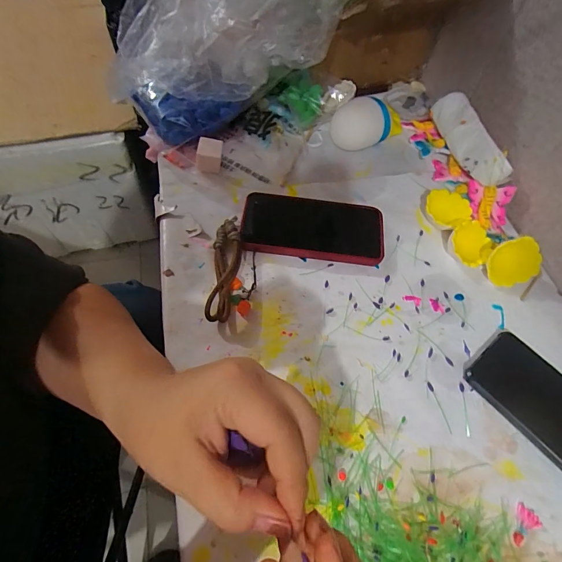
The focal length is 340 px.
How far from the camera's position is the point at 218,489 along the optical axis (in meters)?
0.153

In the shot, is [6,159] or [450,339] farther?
[6,159]

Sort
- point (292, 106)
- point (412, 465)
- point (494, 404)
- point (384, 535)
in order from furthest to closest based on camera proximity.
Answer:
point (292, 106), point (494, 404), point (412, 465), point (384, 535)

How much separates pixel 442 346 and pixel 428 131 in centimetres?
33.3

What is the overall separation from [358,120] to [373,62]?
143 millimetres

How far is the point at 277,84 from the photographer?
513 millimetres

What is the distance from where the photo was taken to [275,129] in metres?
0.485

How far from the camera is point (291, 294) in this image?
370 mm

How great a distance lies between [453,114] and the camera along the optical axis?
1.588 ft

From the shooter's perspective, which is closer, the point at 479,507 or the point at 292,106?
the point at 479,507

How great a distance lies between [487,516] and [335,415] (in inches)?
5.51

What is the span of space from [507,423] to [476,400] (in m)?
0.031

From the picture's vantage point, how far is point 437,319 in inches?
14.44

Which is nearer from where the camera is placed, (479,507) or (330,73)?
(479,507)

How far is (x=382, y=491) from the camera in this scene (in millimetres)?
282

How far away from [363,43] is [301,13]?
11.7 centimetres

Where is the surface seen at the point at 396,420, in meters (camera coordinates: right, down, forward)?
(0.106, 0.127, 0.311)

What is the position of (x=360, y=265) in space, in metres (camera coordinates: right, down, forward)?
(0.092, -0.018, 0.395)

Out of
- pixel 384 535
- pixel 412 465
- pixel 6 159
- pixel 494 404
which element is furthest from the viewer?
pixel 6 159

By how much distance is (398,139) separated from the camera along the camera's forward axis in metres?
0.517

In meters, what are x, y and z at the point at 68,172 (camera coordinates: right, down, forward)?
(-0.475, -0.244, 0.764)

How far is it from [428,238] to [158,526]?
764 mm

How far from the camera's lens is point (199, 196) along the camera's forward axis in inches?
16.99
